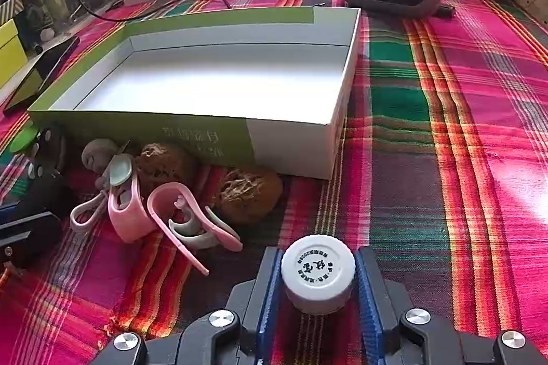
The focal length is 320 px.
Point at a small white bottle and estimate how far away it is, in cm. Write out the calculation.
Location: (317, 273)
Opposite edges: (318, 234), (318, 315)
Span in pixels = 315 - 234 = 81 px
True span: about 3.0 cm
Depth = focal length * true span / span in pixels = 320 * 3.0 / 81 = 11.9 cm
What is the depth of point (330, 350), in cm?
10.5
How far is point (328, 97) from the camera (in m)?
0.201
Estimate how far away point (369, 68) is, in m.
0.229
